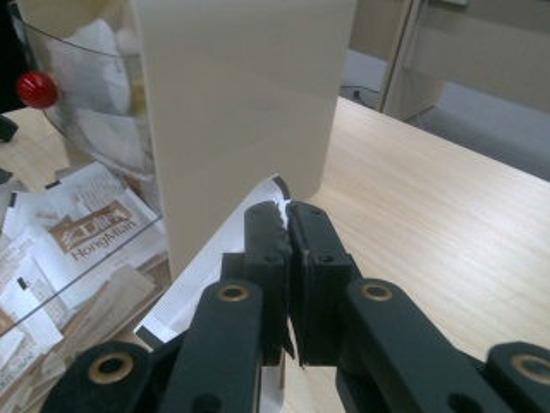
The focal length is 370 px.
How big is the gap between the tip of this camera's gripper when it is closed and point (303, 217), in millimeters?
18

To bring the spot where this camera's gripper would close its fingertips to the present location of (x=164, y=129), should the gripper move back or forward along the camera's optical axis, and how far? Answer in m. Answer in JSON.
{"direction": "forward", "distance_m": 0.048}

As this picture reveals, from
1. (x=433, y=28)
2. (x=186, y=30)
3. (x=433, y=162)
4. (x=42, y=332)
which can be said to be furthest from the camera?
(x=433, y=28)

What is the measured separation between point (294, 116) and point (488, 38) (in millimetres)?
1321

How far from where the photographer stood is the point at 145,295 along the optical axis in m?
0.211

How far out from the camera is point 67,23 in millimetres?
209

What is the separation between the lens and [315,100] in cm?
24.4

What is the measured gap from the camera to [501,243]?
323mm

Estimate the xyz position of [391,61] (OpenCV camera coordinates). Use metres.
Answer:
(0.449, -0.567, 1.490)

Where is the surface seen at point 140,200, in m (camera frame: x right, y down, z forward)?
(-0.083, -0.004, 0.223)

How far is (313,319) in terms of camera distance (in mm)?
78

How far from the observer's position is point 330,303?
0.077 m

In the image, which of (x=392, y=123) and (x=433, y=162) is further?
(x=392, y=123)

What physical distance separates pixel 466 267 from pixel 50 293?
0.937 feet

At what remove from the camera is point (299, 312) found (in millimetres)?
81

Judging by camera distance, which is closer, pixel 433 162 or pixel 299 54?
pixel 299 54

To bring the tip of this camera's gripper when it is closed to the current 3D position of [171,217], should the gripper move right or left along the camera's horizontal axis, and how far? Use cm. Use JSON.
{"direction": "left", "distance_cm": 5.4}

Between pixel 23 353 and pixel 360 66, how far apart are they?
190.3cm

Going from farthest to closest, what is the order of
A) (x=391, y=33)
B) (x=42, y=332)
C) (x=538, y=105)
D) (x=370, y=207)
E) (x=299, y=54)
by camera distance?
(x=391, y=33) → (x=538, y=105) → (x=370, y=207) → (x=299, y=54) → (x=42, y=332)

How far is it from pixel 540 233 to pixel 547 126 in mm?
1505

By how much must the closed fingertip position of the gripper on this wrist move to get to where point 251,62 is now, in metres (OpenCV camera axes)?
(-0.012, -0.077, 0.070)

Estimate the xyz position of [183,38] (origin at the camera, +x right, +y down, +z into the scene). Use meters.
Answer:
(-0.037, -0.067, 0.147)

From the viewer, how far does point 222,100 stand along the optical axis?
0.180 metres

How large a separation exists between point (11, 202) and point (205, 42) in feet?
0.542

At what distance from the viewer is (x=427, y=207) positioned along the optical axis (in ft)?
1.153

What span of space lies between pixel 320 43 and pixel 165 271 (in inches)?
6.32

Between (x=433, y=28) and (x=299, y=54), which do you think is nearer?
(x=299, y=54)
